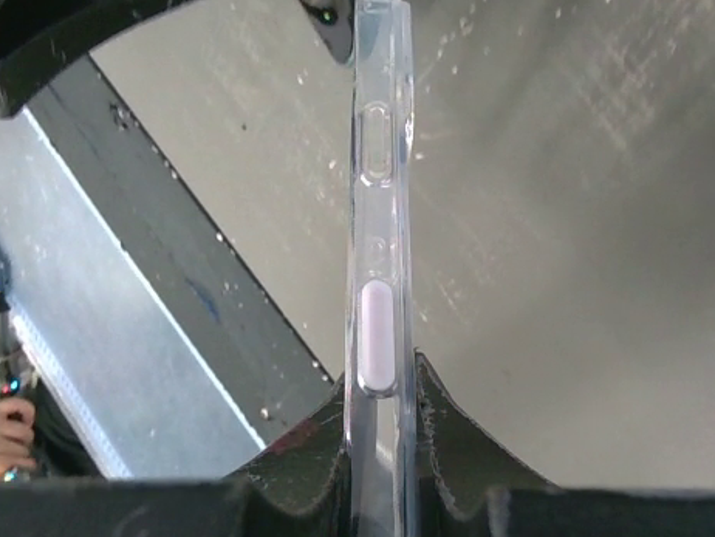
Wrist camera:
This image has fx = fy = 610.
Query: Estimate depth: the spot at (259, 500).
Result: About 0.034 meters.
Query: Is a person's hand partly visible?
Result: Yes, part of a hand is visible at the lower left edge.
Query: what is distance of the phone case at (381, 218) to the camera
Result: About 0.097 meters.
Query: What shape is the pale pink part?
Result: A long, rounded pill shape.
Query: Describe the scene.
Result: A dark gripper holds a clear plastic item, seen edge-on, that looks like the side of a phone case. Behind it is a plain greyish surface with small pale specks, bordered by a dark strip and a lighter band at the left. Part of a hand shows at the lower left edge.
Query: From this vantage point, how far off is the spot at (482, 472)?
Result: About 0.077 meters.
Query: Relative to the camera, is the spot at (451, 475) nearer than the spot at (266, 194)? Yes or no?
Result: Yes.
